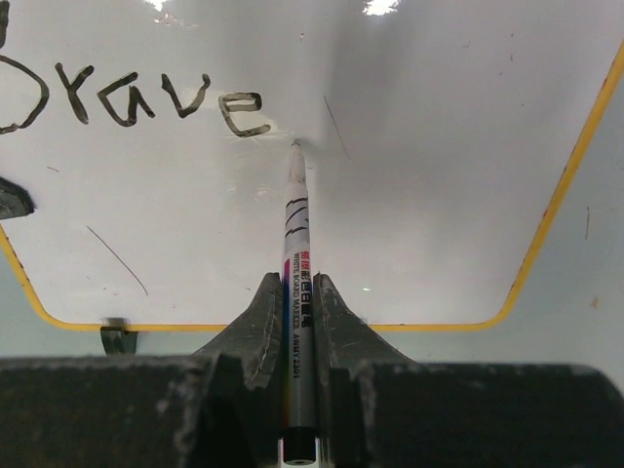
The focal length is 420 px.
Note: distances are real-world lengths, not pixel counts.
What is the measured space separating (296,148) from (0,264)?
251mm

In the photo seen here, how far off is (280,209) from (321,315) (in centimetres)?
11.5

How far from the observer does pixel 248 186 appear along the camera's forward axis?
203 mm

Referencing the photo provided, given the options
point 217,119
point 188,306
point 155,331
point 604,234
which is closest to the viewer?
point 217,119

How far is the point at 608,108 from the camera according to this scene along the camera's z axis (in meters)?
0.332

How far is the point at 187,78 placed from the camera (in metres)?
0.170

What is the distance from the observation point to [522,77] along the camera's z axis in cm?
17.4

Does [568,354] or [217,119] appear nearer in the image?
[217,119]

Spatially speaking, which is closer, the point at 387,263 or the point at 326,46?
the point at 326,46

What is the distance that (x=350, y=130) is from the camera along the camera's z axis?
0.185m

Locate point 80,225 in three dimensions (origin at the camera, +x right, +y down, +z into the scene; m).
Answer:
(-0.121, -0.004, 0.215)

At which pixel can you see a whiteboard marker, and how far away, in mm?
(296, 224), 150 mm

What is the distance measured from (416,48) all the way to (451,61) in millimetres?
16

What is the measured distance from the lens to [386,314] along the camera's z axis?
258mm

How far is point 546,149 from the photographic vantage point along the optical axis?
194mm

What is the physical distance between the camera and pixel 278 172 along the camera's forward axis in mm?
198

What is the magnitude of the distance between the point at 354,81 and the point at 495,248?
0.121m

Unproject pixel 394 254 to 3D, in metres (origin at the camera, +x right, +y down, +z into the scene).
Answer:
(0.045, 0.011, 0.230)
